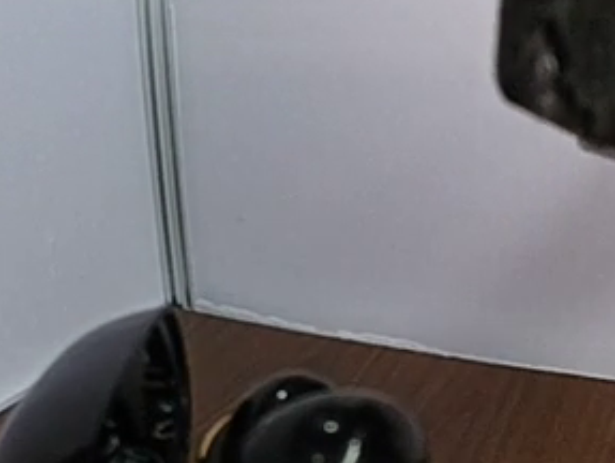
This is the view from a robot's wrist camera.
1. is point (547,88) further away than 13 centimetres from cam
no
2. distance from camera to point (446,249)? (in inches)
31.9 inches
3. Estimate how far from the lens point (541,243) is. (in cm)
75.6 centimetres
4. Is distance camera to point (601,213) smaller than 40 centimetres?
no
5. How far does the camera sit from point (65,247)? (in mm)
804 millimetres
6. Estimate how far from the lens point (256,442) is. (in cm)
8.0 centimetres
